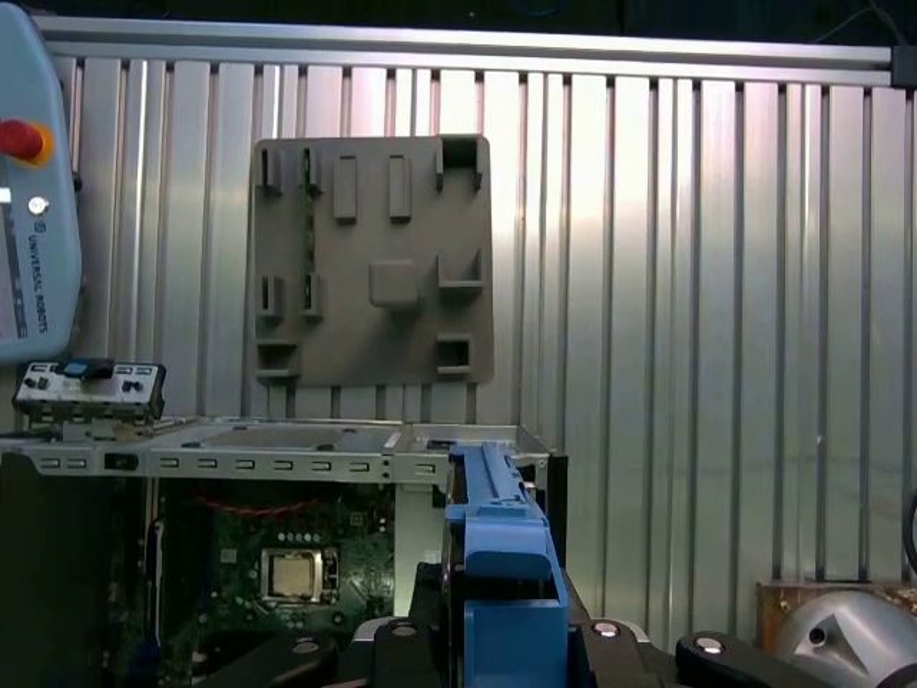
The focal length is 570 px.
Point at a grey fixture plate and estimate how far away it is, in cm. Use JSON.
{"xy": [374, 280], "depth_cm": 35.7}
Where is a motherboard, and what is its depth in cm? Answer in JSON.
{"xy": [239, 562], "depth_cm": 47.1}
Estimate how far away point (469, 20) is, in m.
1.343
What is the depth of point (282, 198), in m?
0.492
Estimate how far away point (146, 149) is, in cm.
50.0
